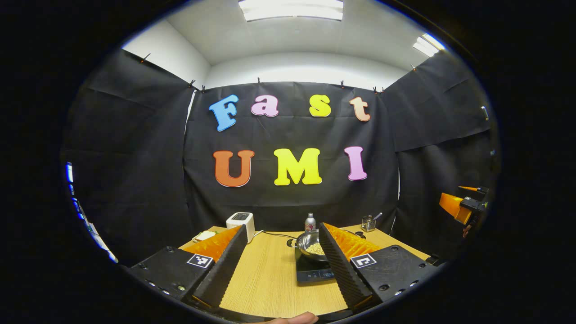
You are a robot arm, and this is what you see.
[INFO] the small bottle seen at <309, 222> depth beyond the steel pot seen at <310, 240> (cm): 17
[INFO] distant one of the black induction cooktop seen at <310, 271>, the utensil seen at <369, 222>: utensil
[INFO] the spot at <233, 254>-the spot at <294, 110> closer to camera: spot at <233, 254>
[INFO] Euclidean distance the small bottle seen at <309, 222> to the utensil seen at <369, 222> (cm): 36
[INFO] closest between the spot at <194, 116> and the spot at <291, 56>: spot at <194, 116>
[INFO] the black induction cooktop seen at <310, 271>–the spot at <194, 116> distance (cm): 145
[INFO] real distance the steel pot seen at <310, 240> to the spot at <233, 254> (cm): 55
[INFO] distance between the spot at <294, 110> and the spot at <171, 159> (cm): 106
